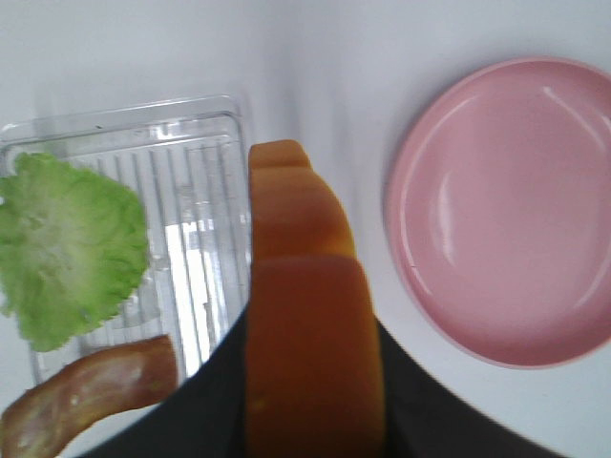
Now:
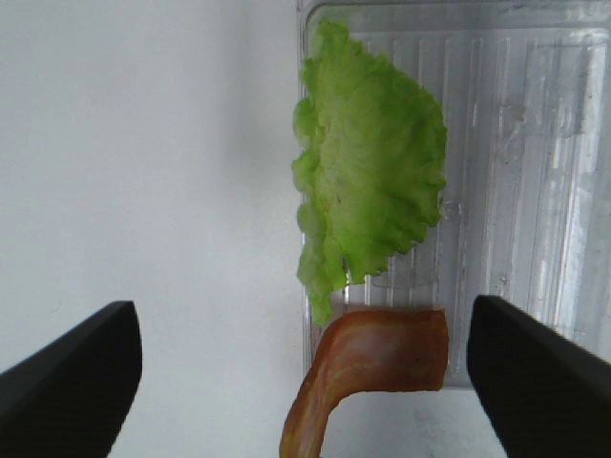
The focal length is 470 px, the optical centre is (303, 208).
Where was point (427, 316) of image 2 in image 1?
[156, 342]
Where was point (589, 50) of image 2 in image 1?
[221, 148]
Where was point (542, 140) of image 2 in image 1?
[208, 206]
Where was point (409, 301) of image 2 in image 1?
[143, 334]
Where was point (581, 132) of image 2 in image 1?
[231, 197]
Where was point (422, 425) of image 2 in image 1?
hidden
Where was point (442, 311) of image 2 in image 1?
[167, 336]
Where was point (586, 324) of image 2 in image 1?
hidden
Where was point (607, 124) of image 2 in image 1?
[245, 191]
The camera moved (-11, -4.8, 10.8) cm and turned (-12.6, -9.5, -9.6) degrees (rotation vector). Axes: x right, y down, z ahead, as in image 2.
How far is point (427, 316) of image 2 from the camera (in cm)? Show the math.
Match in image 1: (156, 342)
Lens distortion: small
With the camera's turn undone = (156, 342) rotated by (12.6, 9.5, 9.6) degrees = (231, 214)
Disparity in x = 231 - 427 = -196 px
Pixels from centre = 231 - 303 = -72 px
Depth = (focal length · move right - pixels from centre · move ahead) / disparity = (470 · (-11) - (-72) · 10.8) / (-196) = (-5170 - (-777.6)) / (-196) = -4392.4 / (-196) = 22.4 cm
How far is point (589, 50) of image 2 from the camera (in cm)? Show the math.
Match in image 1: (221, 148)
Lens distortion: small
With the camera's turn undone = (221, 148) rotated by (12.6, 9.5, 9.6) degrees = (318, 33)
Disparity in x = 318 - 589 = -271 px
Pixels from centre = 318 - 303 = 15 px
Depth = (focal length · move right - pixels from centre · move ahead) / disparity = (470 · (-11) - 15 · 10.8) / (-271) = (-5170 - 162) / (-271) = -5332 / (-271) = 19.7 cm
